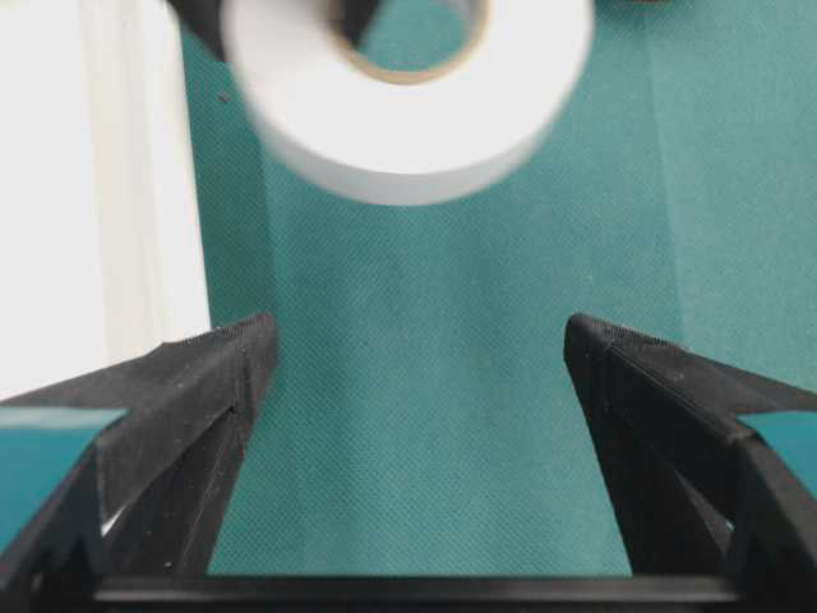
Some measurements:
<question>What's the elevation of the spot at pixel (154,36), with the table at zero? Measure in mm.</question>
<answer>41</answer>
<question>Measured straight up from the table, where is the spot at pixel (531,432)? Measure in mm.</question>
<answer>0</answer>
